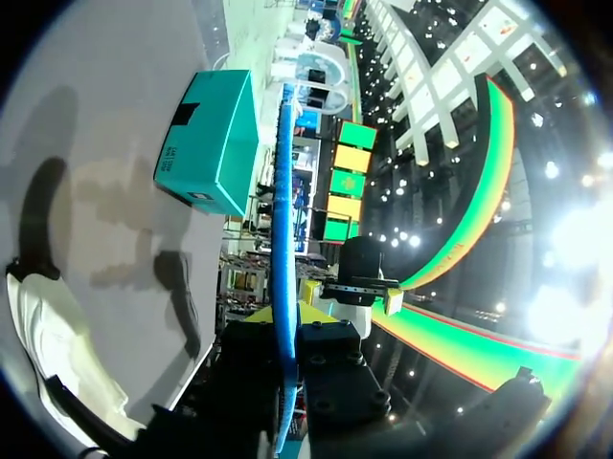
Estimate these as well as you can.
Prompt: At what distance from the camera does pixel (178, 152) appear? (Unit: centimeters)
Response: About 32.0 centimeters

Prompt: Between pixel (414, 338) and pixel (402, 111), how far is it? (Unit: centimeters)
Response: About 697.6 centimeters

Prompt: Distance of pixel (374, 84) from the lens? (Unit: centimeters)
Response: About 693.2 centimeters

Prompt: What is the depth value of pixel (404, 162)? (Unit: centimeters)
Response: About 590.6 centimeters

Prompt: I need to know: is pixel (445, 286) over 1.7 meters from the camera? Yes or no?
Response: Yes

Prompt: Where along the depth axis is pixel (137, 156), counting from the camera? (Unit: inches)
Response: About 9.7 inches

